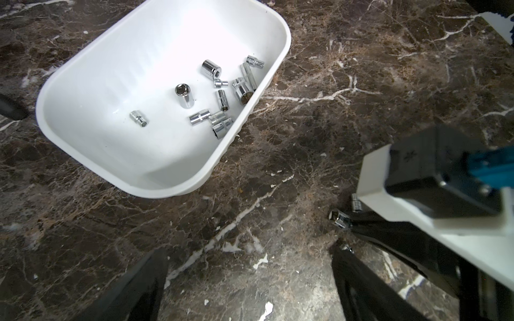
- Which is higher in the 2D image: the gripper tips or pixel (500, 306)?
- In the 2D image, the gripper tips appear higher than pixel (500, 306).
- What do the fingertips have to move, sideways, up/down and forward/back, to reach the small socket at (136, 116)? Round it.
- Move the gripper 14 centimeters to the left, 3 centimeters up and 15 centimeters forward.
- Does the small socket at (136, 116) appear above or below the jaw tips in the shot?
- In the shot, the small socket at (136, 116) is above the jaw tips.
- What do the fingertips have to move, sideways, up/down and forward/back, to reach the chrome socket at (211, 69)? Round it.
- Move the gripper 5 centimeters to the left, 7 centimeters up and 20 centimeters forward.
